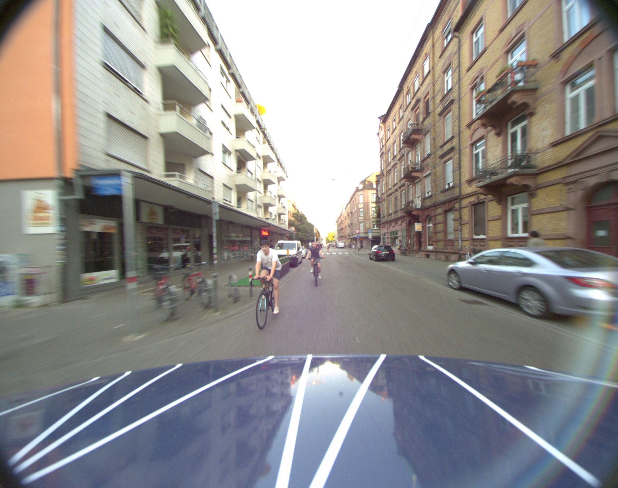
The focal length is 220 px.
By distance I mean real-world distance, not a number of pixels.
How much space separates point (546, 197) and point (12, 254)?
18.4m

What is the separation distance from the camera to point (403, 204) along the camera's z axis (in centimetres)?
2524

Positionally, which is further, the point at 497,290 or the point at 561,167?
the point at 561,167

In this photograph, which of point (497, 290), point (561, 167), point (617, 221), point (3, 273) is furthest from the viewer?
point (561, 167)

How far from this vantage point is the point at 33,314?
561 centimetres

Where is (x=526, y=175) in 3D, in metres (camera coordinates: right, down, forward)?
(9.05, -2.99, 9.10)

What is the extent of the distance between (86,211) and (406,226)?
2485cm

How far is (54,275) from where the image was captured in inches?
238

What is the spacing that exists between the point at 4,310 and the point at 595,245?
61.0ft

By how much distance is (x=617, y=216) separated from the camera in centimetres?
692

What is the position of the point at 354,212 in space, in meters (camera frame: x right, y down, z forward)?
(13.09, -10.20, 64.68)

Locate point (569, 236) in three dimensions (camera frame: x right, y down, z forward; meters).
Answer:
(9.58, -0.36, 8.03)

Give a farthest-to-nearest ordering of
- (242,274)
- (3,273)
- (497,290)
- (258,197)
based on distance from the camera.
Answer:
(258,197), (242,274), (3,273), (497,290)

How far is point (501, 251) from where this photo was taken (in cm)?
1118

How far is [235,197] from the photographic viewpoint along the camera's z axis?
16926 mm

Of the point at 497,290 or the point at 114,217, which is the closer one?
the point at 497,290

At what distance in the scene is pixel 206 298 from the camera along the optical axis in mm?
5280

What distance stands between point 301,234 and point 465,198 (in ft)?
163

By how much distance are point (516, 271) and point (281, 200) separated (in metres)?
32.4

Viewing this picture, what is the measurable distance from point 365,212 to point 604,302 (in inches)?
2123

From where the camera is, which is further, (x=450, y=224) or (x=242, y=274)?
(x=450, y=224)

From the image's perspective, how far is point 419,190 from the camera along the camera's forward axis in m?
20.6

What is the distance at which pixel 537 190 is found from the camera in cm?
918
